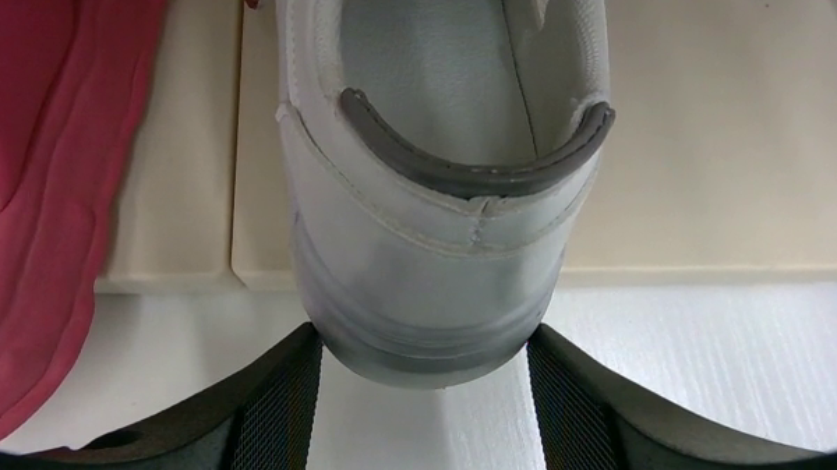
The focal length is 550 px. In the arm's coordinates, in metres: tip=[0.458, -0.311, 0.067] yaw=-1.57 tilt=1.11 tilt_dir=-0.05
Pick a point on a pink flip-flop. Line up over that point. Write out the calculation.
Pink flip-flop: pixel (70, 46)
Spot straight below the gripper: (424, 340)
Offset right in the image ≈ -0.095 m
Offset up in the image ≈ 0.076 m
Image right, in the arm's axes = (cos(yaw), sin(yaw)) = (cos(-1.57), sin(-1.57)) = (0.001, -1.000)
Image up, in the arm's axes = (-sin(yaw), cos(yaw)) = (1.000, 0.001)
Move = offset right * image right + offset up * image up = -0.095 * (0.001, -1.000) + 0.076 * (1.000, 0.001) = (0.076, 0.095) m
Goal = tip + move = (0.458, -0.311) + (0.076, 0.095) = (0.534, -0.216) m
Length of the move = sqrt(0.076^2 + 0.095^2) = 0.122 m
Already lined up (within 0.02 m)? 0.122 >= 0.02, so no
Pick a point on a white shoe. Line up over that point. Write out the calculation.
White shoe: pixel (445, 116)
Spot straight below the gripper: (424, 340)
Offset right in the image ≈ 0.008 m
Offset up in the image ≈ 0.074 m
Image right, in the arm's axes = (cos(yaw), sin(yaw)) = (cos(-1.57), sin(-1.57)) = (0.001, -1.000)
Image up, in the arm's axes = (-sin(yaw), cos(yaw)) = (1.000, 0.001)
Move = offset right * image right + offset up * image up = 0.008 * (0.001, -1.000) + 0.074 * (1.000, 0.001) = (0.074, -0.008) m
Goal = tip + move = (0.458, -0.311) + (0.074, -0.008) = (0.532, -0.319) m
Length of the move = sqrt(0.074^2 + (-0.008)^2) = 0.074 m
Already lined up (within 0.02 m)? 0.074 >= 0.02, so no
